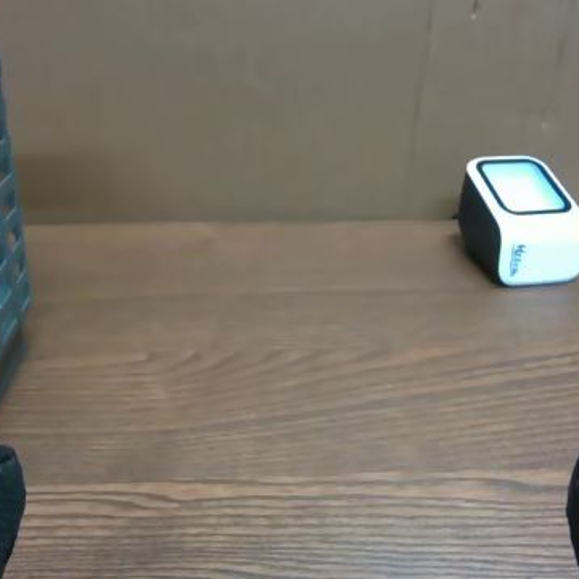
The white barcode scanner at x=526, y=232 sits 43.1 cm from the gripper's fingertips.
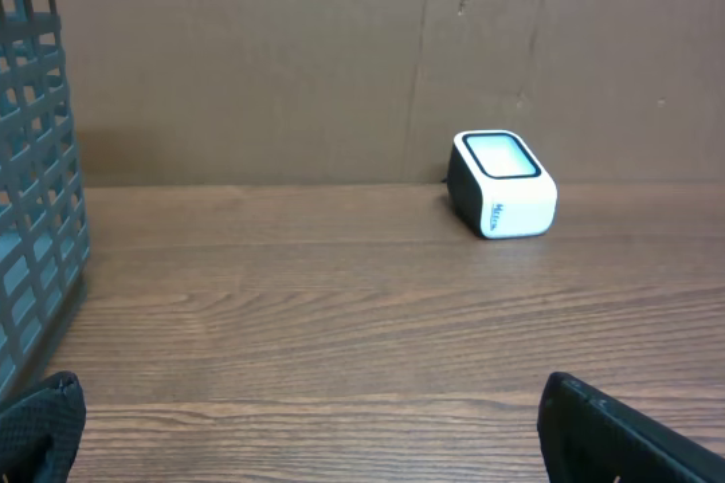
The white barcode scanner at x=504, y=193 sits 43.1 cm from the gripper's fingertips.
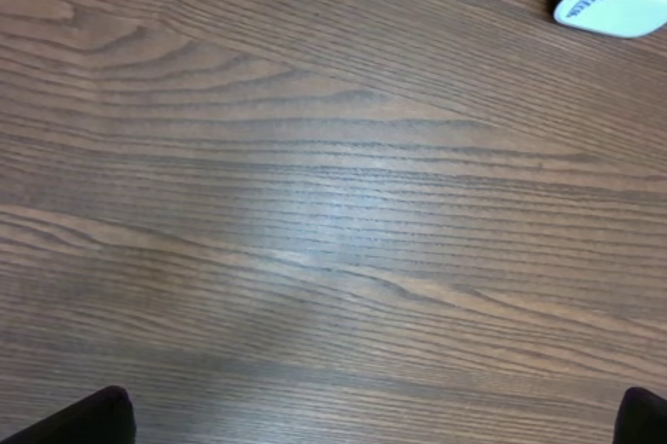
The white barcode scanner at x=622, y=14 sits 36.0 cm from the gripper's fingertips.
